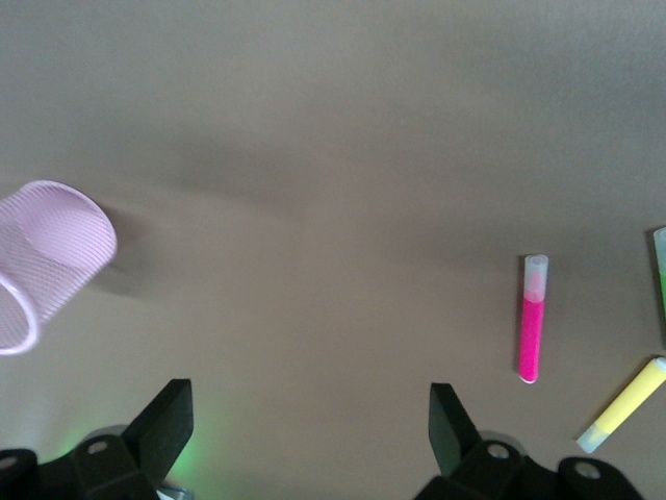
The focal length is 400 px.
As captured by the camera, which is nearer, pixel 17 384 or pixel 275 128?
pixel 275 128

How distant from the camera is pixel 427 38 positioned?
22.6 centimetres

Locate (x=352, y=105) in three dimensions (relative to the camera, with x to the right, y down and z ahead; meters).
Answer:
(0.010, -0.093, 0.251)

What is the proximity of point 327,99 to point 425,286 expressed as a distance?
161 millimetres

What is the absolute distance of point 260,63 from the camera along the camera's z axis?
0.800 ft

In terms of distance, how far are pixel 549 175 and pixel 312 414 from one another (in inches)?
12.83

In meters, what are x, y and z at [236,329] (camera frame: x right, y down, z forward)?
(-0.092, 0.070, 0.374)

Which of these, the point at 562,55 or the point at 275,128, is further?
the point at 275,128

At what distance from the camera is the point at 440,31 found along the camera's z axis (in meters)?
0.224

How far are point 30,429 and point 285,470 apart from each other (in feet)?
1.102

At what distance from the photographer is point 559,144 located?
250 mm

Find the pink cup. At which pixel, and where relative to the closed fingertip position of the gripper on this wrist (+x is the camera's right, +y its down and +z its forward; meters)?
(47,260), offset (-0.184, -0.058, 0.105)

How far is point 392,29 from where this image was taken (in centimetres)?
22.6

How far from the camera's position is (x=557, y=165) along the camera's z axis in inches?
10.14

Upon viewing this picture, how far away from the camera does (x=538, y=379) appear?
0.367 metres

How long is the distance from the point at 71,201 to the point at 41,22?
120 mm

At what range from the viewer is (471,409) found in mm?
401

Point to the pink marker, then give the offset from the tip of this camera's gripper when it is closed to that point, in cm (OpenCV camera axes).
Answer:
(533, 319), offset (16.6, -1.1, 15.3)

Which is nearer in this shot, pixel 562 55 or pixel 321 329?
pixel 562 55
